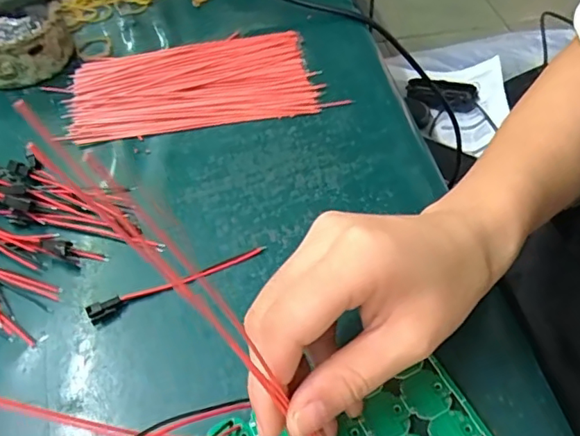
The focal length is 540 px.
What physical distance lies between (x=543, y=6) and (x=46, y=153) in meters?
2.231

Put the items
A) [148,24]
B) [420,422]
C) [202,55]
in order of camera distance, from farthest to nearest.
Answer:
[148,24] → [202,55] → [420,422]

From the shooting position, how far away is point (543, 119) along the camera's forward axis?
1.004 ft

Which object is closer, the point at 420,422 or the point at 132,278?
the point at 420,422

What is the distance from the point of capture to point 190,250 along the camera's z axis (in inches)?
12.58

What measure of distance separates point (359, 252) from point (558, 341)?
248 mm

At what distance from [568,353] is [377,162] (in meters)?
0.184

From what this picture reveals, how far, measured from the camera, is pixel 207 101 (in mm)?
402

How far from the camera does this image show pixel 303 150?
36.8 cm

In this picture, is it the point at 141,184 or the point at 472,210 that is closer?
the point at 472,210

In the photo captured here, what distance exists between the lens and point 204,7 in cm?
50.7

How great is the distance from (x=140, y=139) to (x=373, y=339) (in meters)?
0.252

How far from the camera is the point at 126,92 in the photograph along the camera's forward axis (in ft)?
1.351

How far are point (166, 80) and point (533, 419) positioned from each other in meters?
0.334

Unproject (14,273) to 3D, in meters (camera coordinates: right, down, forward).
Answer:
(-0.161, 0.033, 0.313)

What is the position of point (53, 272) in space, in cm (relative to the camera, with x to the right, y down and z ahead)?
(-13.8, 3.2, 31.3)

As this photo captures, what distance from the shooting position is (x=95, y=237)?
1.087 feet

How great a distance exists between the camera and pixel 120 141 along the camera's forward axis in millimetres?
385

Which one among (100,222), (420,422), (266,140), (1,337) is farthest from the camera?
(266,140)

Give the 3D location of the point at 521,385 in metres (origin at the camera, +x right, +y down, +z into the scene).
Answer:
(0.109, 0.079, 0.253)

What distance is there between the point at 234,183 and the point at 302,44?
0.155 m

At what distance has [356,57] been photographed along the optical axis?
0.422 m

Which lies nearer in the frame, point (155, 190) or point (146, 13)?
point (155, 190)
